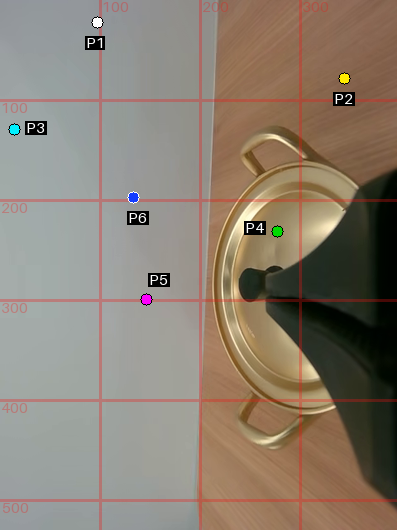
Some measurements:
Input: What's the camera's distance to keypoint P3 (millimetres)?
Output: around 332 millimeters
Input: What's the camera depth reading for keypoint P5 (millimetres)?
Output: around 403 millimeters
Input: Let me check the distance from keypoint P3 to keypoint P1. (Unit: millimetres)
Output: around 167 millimeters
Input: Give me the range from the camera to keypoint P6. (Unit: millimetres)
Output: around 396 millimeters
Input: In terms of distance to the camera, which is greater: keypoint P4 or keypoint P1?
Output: keypoint P1
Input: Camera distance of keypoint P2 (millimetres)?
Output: around 268 millimeters
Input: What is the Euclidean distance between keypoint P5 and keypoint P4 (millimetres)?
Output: around 216 millimeters
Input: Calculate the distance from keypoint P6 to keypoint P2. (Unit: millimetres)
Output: around 251 millimeters
